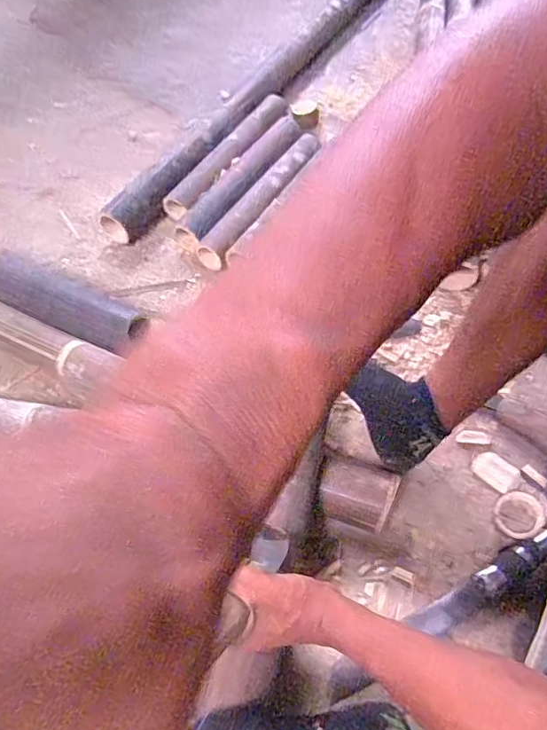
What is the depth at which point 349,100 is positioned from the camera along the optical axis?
1236mm

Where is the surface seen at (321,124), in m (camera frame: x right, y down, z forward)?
(0.112, -0.504, 1.157)

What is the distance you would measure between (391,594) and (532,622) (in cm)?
16.6

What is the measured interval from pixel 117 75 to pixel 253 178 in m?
0.562

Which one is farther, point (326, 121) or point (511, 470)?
point (326, 121)

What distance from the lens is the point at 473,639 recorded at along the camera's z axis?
562 millimetres

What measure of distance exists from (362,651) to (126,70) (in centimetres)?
136.5

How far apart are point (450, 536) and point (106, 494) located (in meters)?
0.476

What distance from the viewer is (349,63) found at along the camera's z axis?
1303 mm

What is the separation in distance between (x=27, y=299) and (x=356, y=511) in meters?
0.599

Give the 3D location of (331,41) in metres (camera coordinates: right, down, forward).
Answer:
(0.147, -0.756, 1.300)

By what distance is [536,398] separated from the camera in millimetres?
738

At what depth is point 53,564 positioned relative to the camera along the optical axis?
669mm

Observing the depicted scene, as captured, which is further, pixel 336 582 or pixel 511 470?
pixel 511 470

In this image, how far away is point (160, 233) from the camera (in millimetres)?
984

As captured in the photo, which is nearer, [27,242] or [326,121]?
[27,242]

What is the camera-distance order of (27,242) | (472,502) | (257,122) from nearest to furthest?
(472,502), (27,242), (257,122)

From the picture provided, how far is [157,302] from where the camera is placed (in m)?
0.894

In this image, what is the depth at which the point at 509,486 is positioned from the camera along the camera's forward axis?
2.170 ft

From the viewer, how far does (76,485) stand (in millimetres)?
714

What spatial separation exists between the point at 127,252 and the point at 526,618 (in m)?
0.840

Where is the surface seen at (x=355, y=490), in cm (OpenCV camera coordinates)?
(10.6, 16.4, 62.4)

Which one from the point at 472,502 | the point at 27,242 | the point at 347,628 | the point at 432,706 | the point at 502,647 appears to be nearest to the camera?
the point at 432,706
